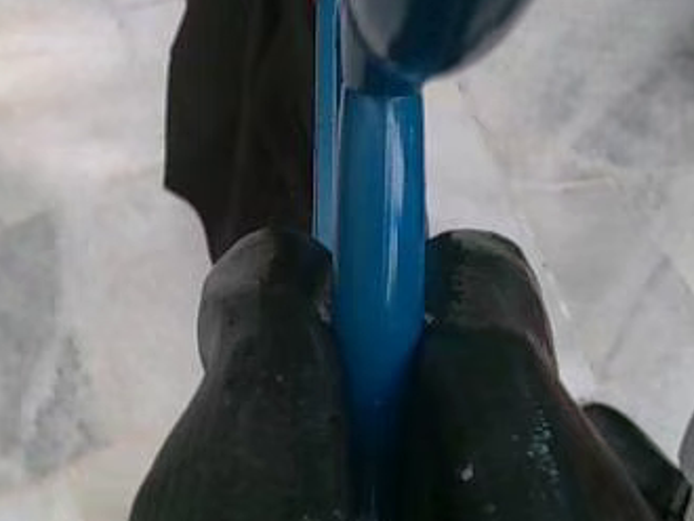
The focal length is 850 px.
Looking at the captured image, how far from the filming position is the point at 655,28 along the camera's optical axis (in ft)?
3.154

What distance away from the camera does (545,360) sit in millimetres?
76

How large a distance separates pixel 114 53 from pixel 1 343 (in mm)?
326

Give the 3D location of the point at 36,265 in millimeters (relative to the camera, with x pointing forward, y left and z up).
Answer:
(796, 299, -5)

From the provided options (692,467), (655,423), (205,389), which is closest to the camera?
(205,389)

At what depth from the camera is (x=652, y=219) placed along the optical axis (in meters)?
0.887

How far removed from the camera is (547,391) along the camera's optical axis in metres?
0.070

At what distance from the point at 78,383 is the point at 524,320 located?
74.1 centimetres

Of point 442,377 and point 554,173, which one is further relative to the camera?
point 554,173

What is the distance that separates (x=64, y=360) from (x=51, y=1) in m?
0.397

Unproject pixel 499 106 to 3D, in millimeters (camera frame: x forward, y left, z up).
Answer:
(909, -161, 164)

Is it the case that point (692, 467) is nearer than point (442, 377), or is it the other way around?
point (442, 377)

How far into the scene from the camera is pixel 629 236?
876 mm

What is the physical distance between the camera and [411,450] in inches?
2.87

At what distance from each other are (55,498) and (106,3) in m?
0.518

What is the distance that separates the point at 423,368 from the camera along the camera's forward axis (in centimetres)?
7.6

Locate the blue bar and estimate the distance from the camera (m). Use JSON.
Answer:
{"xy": [379, 206], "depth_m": 0.078}

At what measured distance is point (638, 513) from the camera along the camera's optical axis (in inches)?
2.56
